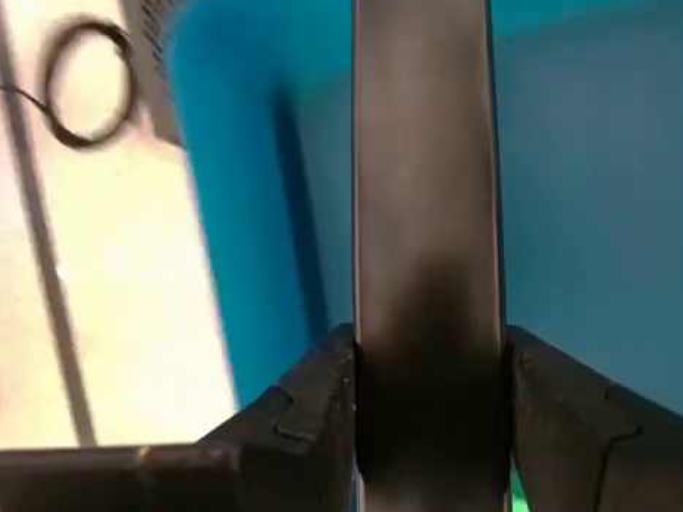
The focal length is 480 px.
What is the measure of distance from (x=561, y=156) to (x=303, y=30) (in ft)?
0.325

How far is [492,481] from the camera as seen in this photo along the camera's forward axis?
8.7 cm

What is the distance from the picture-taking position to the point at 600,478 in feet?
0.195

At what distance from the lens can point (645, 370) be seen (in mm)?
162

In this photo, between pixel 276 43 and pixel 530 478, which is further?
pixel 276 43

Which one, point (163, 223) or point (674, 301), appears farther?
point (163, 223)

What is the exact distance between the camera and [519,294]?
17.4 cm

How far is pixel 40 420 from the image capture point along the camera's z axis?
1444 millimetres

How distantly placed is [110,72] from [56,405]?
940 mm

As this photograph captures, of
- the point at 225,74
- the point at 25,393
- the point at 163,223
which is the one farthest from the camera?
the point at 25,393

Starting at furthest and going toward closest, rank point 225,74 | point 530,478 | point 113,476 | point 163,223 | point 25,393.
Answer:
point 25,393 → point 163,223 → point 225,74 → point 530,478 → point 113,476

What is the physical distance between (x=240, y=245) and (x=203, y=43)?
6.1 cm

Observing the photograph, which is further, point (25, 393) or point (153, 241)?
point (25, 393)

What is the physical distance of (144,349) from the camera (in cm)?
128.6

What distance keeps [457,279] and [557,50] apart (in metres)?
0.115

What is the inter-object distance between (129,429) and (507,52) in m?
1.441

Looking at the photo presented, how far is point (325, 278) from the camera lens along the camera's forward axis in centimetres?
19.6

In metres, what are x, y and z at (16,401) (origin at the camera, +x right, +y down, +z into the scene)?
(-0.950, 0.428, 1.464)

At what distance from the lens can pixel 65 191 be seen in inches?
51.34

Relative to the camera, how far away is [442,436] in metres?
0.090

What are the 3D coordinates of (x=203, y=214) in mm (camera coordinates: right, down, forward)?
(-39, -12, 139)

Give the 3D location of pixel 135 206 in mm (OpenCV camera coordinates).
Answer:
(-512, -125, 1232)

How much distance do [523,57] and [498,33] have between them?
0.042 feet
